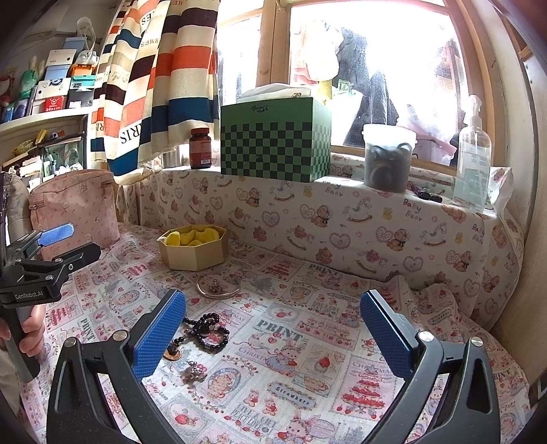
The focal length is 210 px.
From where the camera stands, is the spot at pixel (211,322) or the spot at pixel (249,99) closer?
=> The spot at pixel (211,322)
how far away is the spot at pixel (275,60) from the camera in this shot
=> Approximately 43.2 cm
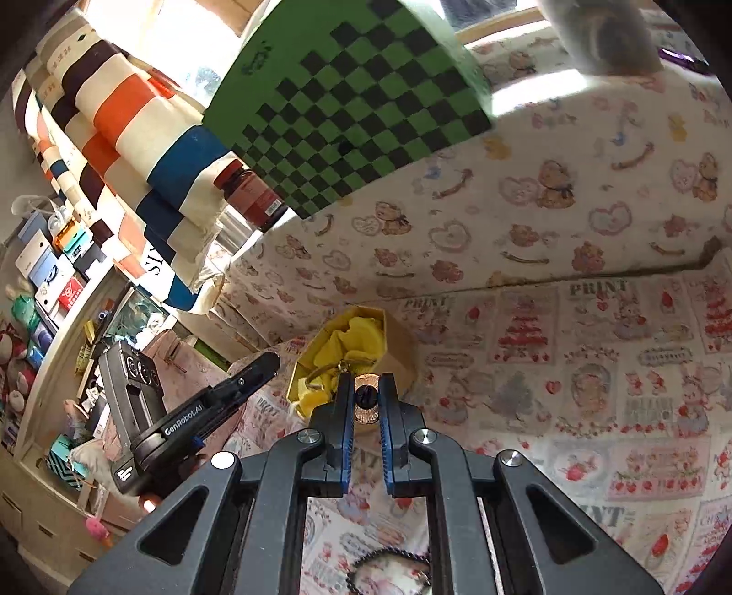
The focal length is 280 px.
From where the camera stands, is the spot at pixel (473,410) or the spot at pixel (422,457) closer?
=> The spot at pixel (422,457)
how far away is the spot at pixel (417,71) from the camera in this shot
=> Approximately 10.1 cm
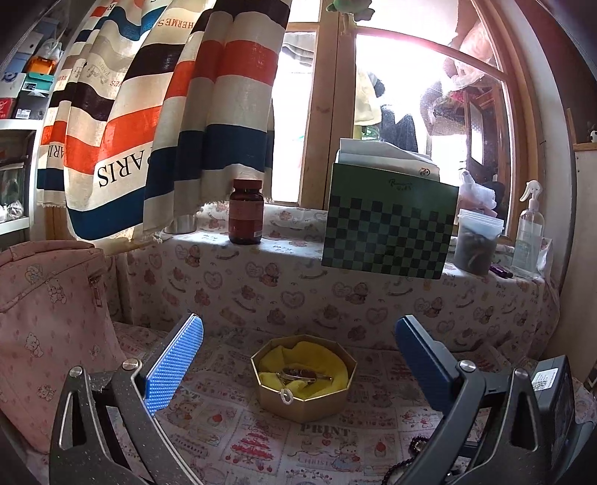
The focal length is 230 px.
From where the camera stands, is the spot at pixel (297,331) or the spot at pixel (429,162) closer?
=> The spot at pixel (429,162)
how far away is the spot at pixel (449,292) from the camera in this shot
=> Approximately 30.4 cm
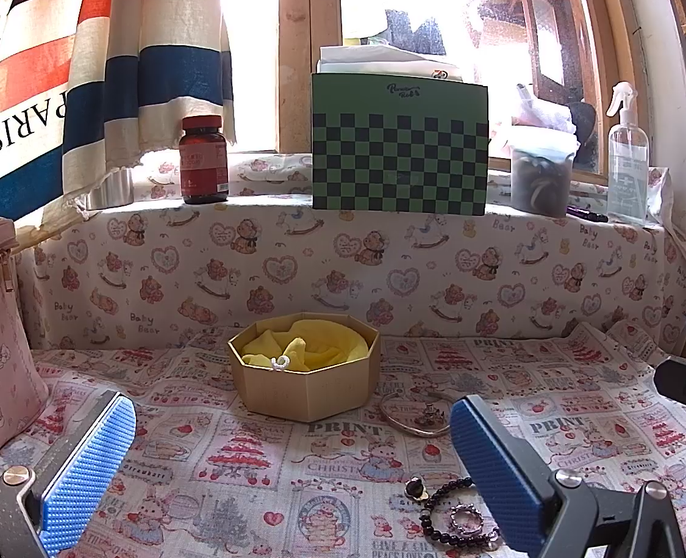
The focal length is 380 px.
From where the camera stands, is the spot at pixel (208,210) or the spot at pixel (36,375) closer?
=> The spot at pixel (36,375)
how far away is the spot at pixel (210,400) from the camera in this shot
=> Approximately 27.5 cm
